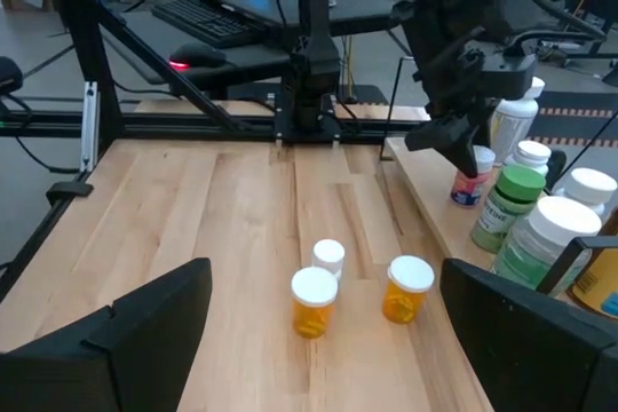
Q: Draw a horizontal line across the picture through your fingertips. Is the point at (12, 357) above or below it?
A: below
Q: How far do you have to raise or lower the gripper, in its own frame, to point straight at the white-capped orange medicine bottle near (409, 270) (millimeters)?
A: 140 mm down
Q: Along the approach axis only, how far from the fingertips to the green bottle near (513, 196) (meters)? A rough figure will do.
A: 0.28 m
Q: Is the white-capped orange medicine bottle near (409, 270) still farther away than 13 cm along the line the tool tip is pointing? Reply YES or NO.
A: YES
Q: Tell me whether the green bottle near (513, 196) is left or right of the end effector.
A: right
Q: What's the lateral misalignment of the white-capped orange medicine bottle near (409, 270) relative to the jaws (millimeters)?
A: 106 mm right
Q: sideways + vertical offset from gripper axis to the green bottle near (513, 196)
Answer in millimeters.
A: 222 mm right, 72 mm down
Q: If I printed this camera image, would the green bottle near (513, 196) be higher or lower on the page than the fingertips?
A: higher
